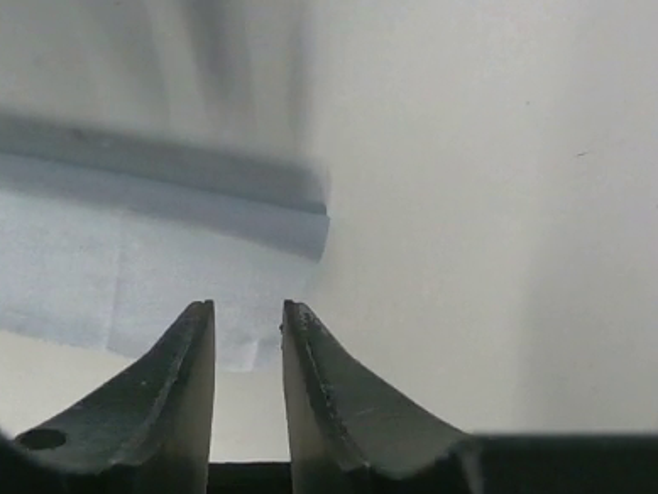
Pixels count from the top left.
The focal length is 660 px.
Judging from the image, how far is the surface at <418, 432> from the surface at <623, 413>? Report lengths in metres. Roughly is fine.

0.17 metres

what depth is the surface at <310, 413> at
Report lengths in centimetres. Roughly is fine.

9 centimetres

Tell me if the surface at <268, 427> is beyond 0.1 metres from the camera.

yes

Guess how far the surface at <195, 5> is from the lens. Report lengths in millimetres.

146 millimetres

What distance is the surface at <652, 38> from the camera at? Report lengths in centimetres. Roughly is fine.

15 centimetres

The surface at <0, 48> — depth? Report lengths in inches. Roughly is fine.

6 inches

